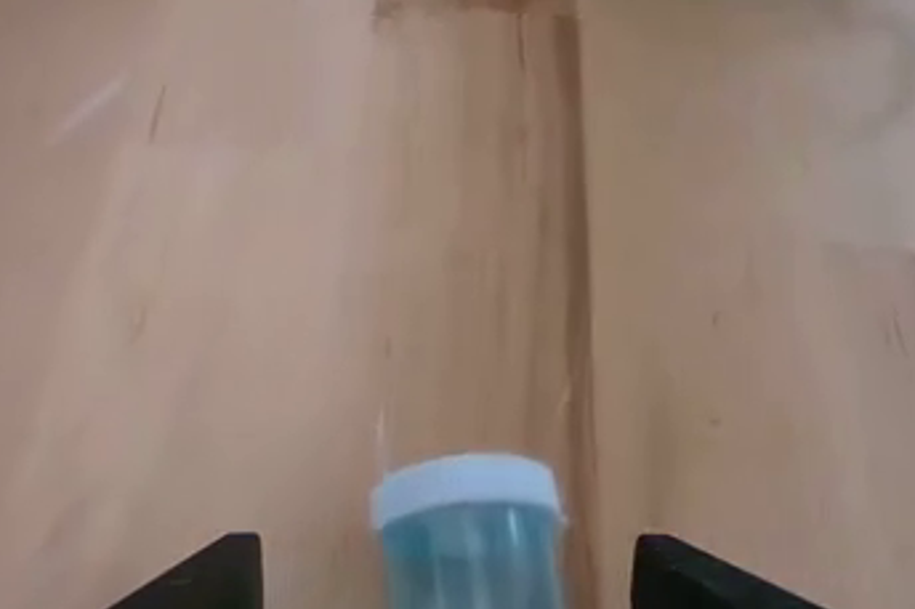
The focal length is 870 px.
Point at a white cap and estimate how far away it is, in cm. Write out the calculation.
Position in the image: (480, 477)
Edges: (374, 494), (555, 481)
Size in pixels = sqrt((555 - 374)^2 + (494 - 481)^2) = 181 px
Real size ≈ 2.4 cm
Depth = focal length * real size / size in pixels = 870 * 2.4 / 181 = 11.5 cm
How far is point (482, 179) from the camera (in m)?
0.172
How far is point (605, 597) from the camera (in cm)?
13.2
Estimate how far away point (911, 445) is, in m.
0.147
